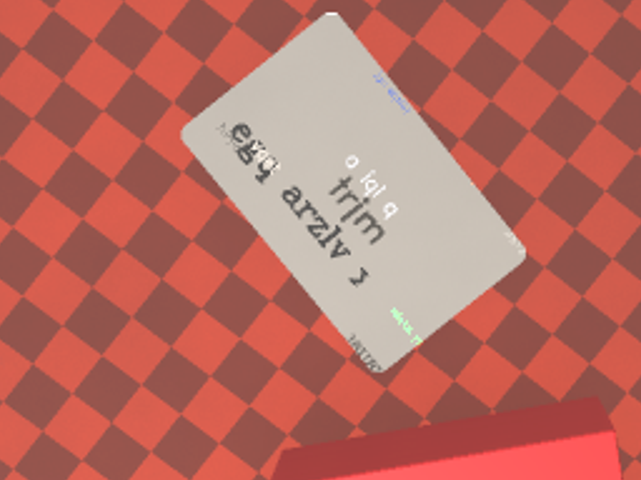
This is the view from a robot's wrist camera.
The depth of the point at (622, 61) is 297 millimetres.
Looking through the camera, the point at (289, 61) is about 305 millimetres away.
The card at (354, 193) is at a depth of 308 millimetres.
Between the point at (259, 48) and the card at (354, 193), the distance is 47 millimetres.
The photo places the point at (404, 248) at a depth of 309 millimetres.
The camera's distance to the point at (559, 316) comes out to 309 millimetres.
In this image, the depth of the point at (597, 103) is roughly 299 millimetres.
